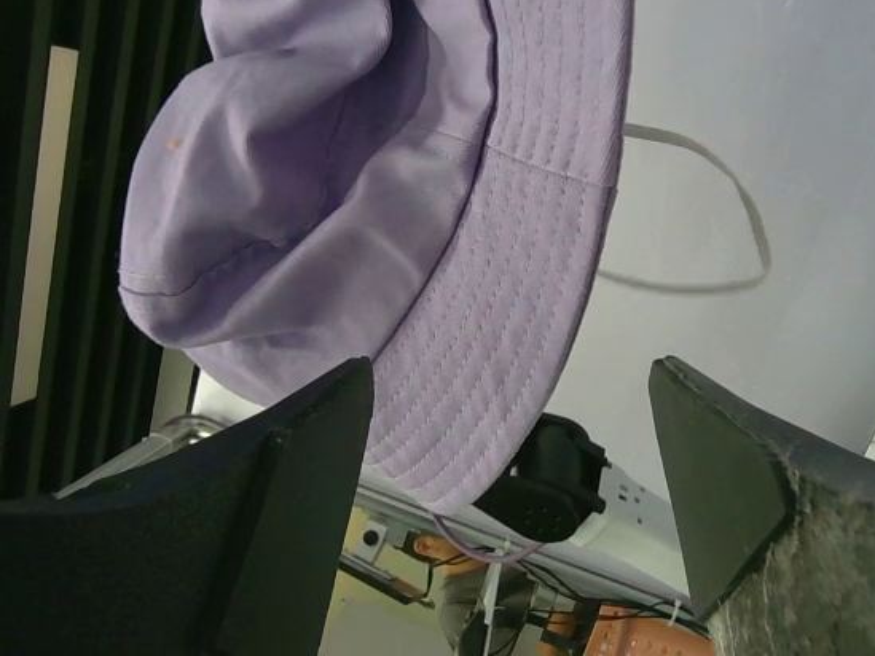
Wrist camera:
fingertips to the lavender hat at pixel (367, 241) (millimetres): 121
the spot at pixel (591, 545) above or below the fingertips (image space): below
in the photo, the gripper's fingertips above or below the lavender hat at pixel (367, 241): below
